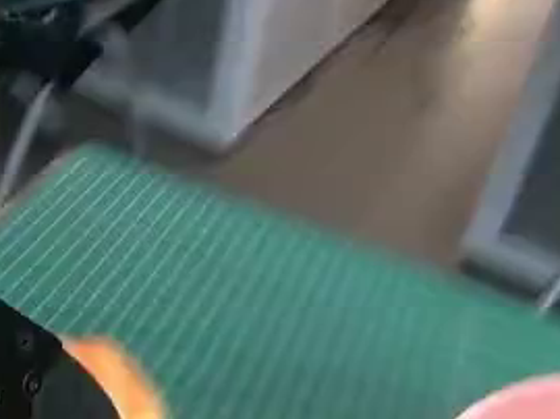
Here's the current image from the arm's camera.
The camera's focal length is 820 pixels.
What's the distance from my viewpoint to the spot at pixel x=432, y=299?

About 50.0 centimeters

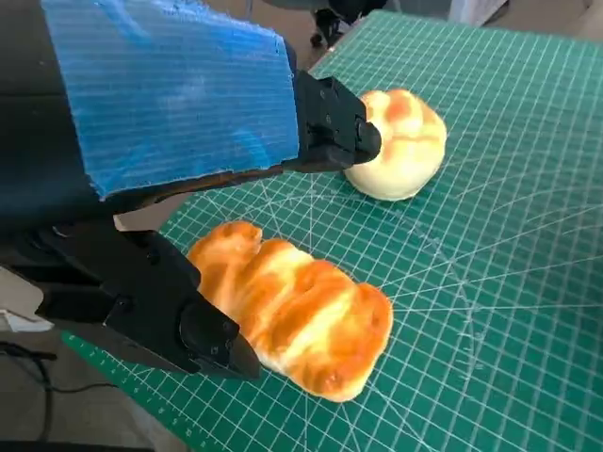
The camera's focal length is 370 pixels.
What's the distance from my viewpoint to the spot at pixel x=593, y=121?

About 27.8 centimeters

